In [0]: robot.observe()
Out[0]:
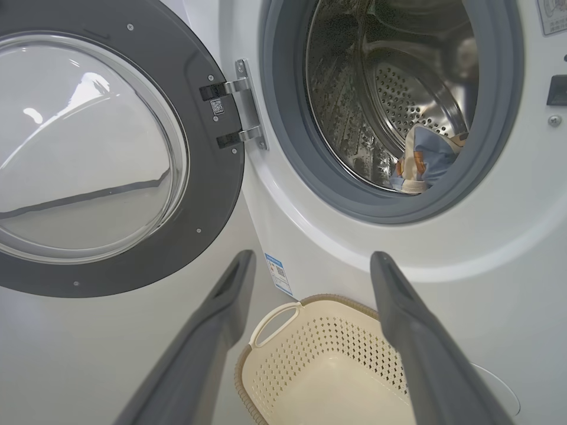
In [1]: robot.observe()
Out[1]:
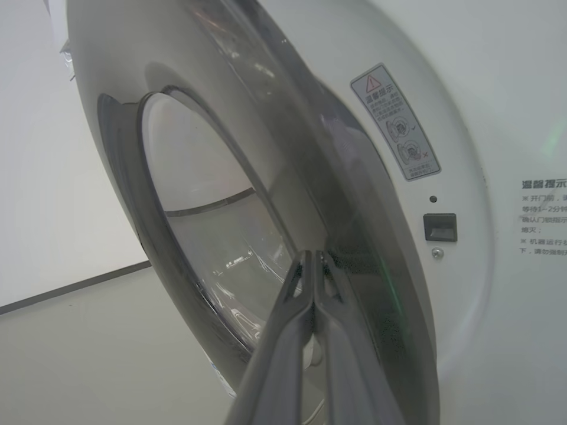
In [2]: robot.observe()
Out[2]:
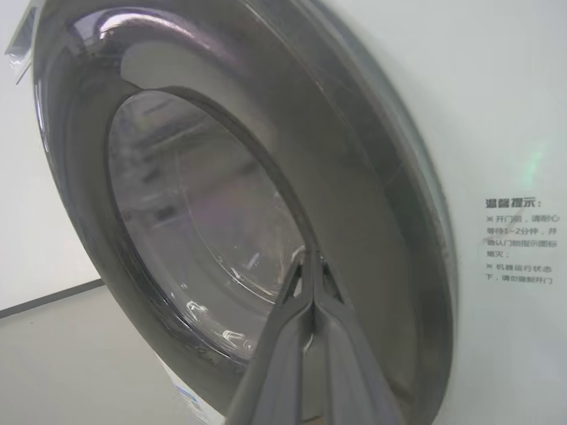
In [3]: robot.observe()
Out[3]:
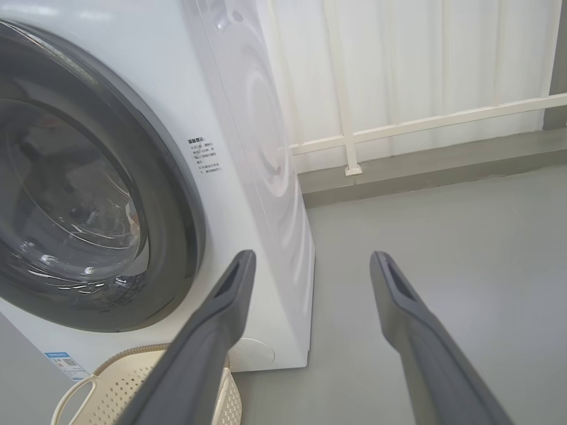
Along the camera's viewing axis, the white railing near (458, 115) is 1.218 m out.
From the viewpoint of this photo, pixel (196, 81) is 0.346 m away.
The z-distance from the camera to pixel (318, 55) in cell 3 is 1.252 m.
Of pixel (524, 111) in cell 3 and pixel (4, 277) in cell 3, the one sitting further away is pixel (524, 111) in cell 3.
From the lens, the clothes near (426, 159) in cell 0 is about 0.368 m away.
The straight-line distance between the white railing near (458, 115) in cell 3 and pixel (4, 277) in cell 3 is 1.514 m.
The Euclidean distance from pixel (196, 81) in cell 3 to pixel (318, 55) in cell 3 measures 1.067 m.
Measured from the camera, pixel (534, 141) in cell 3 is 1.166 m away.
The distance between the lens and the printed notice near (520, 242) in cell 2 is 0.136 m.
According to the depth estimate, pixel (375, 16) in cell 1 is 0.180 m from the camera.
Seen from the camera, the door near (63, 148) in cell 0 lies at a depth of 0.393 m.
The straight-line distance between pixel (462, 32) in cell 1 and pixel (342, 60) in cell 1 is 0.067 m.
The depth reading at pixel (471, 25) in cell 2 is 0.118 m.
